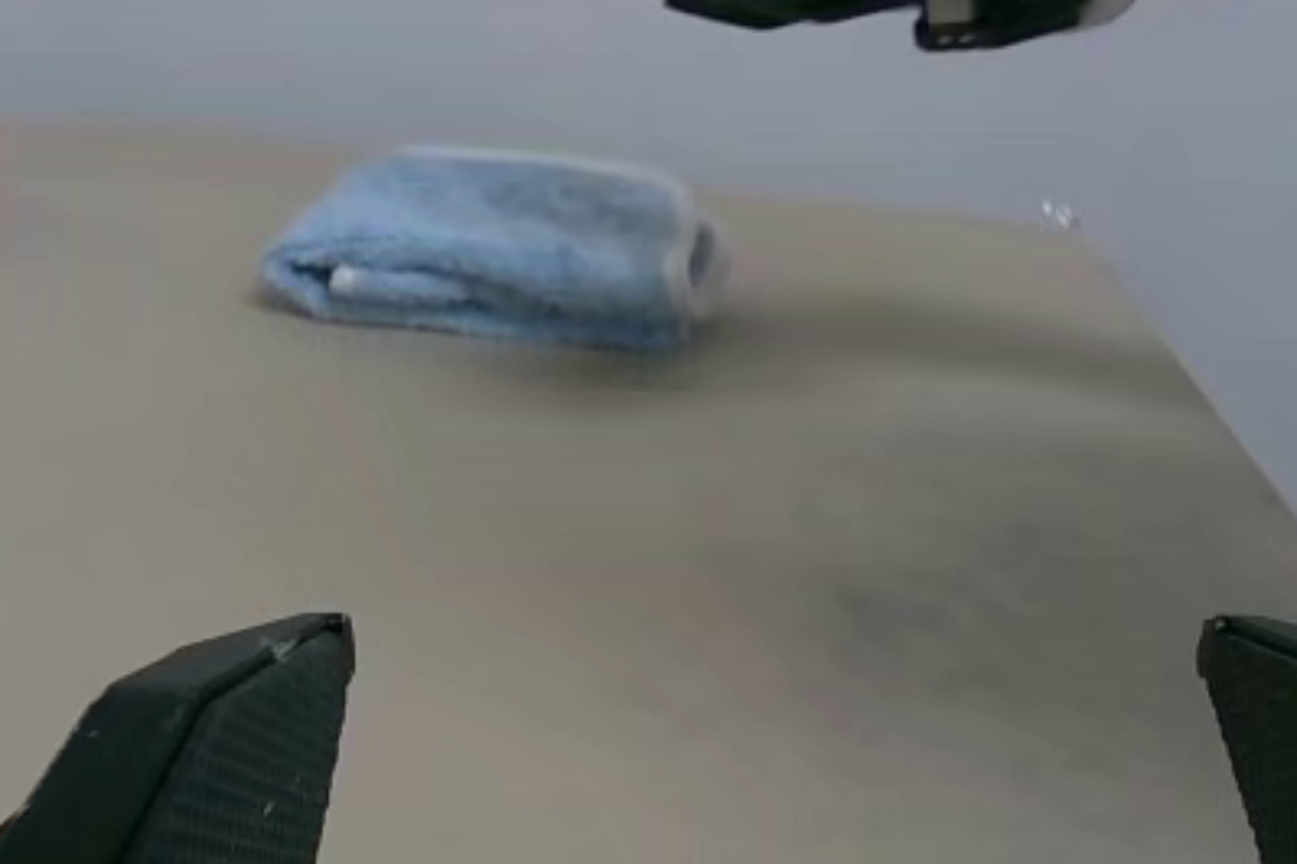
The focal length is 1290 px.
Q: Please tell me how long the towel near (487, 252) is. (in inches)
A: 6.2 inches
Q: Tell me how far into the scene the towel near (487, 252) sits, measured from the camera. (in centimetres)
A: 44.6 centimetres
